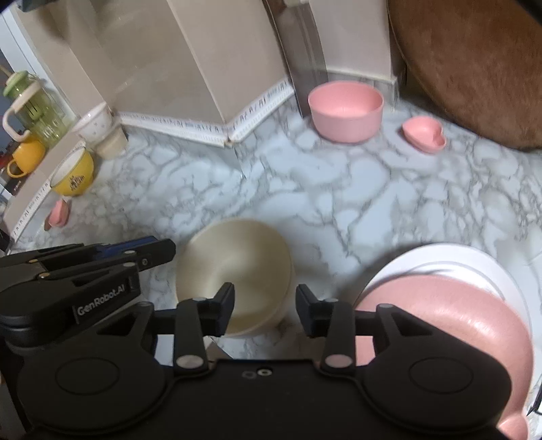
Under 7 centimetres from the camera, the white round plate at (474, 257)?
nope

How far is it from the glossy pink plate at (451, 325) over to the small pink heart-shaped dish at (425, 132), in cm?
28.7 centimetres

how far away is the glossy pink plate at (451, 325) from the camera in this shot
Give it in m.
0.168 metres

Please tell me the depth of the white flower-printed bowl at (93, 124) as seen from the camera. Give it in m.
0.435 metres

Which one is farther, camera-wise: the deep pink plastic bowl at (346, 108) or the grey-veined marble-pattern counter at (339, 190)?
the deep pink plastic bowl

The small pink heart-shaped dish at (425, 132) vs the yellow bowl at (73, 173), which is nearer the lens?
the small pink heart-shaped dish

